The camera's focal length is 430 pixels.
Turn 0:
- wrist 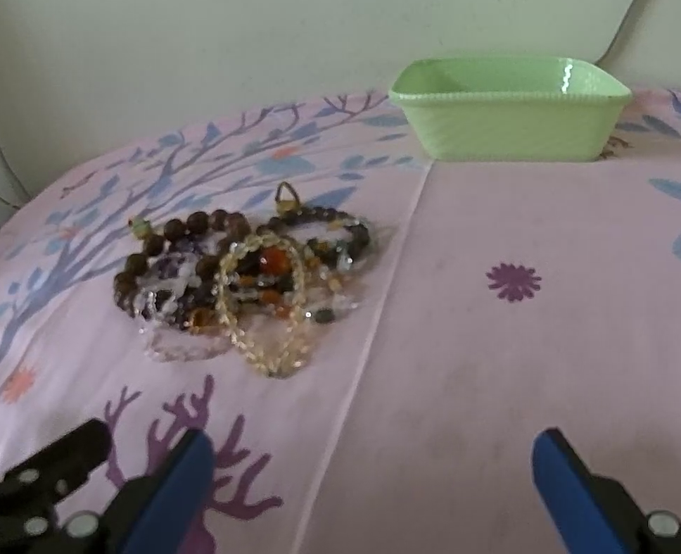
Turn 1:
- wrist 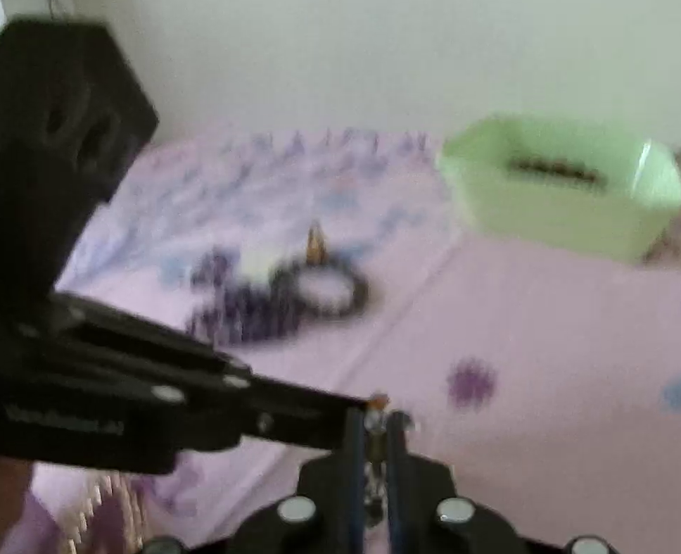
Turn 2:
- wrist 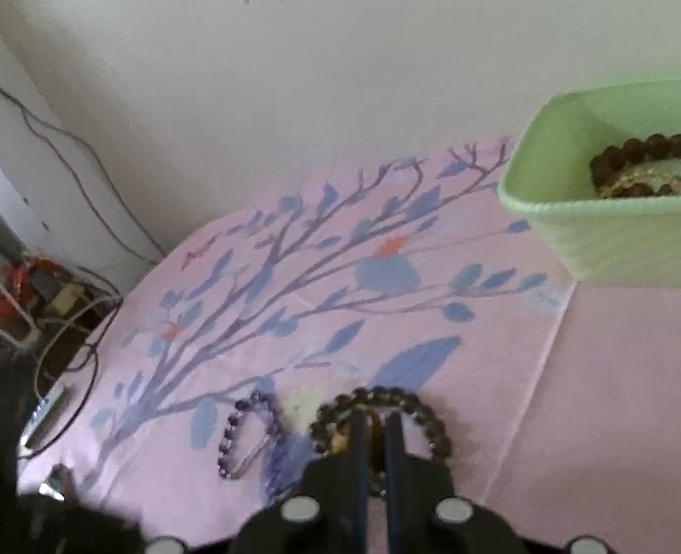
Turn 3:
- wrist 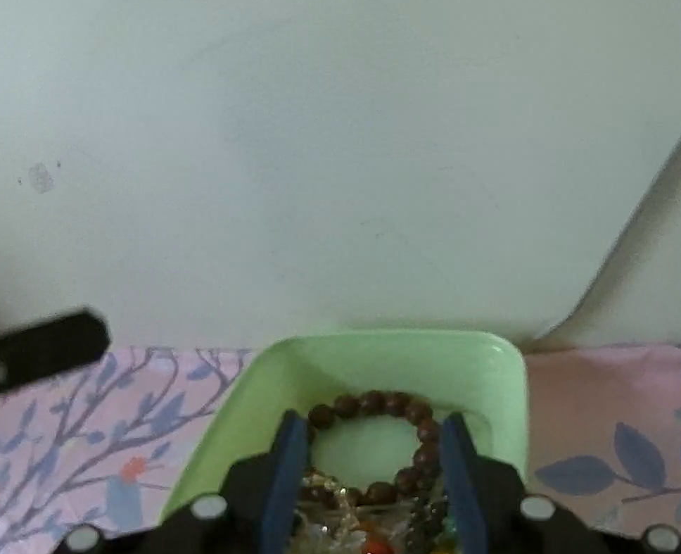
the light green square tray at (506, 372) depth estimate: 8.4in
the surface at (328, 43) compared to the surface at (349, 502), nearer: the surface at (328, 43)
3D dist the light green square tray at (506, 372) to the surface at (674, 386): 4.6in
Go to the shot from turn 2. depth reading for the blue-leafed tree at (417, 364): 7.9in
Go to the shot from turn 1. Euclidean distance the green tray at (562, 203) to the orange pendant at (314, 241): 6.8in
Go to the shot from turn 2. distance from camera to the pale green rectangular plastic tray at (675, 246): 5.2in
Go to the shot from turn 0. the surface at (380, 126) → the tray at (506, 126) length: 6.0in
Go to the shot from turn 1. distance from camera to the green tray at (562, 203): 9.3in
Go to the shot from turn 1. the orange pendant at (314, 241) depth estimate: 12.4in
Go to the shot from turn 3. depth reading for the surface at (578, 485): 7.3in
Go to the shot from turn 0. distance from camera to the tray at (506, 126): 10.3in
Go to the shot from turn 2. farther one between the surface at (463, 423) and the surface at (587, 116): the surface at (587, 116)
